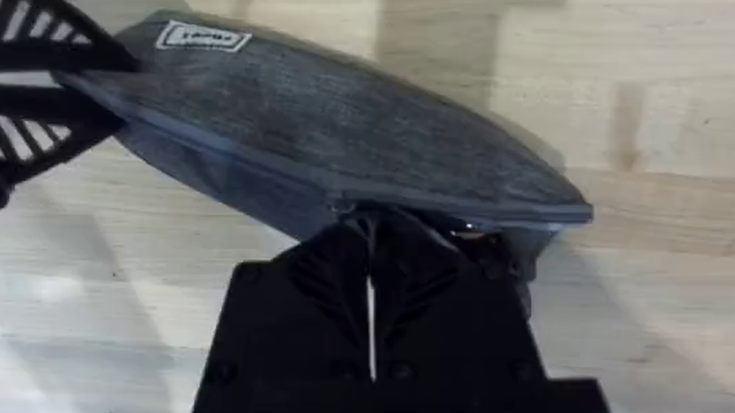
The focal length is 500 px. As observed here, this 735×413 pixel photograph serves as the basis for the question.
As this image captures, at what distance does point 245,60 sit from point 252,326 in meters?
0.14

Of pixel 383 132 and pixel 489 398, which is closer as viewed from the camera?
pixel 489 398

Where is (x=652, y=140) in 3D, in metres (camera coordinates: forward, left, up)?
(0.258, -0.149, 0.034)

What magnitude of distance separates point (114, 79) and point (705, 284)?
0.32 metres

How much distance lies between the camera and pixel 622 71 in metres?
0.25

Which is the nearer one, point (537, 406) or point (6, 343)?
point (537, 406)

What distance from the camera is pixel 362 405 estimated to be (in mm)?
97

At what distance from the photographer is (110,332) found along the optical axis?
32.3cm

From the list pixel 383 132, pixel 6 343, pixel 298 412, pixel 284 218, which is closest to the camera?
pixel 298 412

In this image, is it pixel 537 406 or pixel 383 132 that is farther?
pixel 383 132

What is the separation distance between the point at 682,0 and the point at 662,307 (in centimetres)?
17.0

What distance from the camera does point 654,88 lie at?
0.818ft

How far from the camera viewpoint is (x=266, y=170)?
0.20m

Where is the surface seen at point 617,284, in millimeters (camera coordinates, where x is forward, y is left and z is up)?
(290, -145, -45)

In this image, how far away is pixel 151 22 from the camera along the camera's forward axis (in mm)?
234

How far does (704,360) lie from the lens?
304 millimetres

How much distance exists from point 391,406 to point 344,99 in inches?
5.61

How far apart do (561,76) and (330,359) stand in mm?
202

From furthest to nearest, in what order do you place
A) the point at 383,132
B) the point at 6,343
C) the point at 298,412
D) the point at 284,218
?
the point at 6,343 > the point at 284,218 > the point at 383,132 > the point at 298,412

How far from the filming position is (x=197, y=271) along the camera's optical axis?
0.994 feet

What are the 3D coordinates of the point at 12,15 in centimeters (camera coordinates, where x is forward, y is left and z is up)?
(16.3, 11.7, 6.3)

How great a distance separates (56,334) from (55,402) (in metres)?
0.06

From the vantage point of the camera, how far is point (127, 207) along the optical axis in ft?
0.95
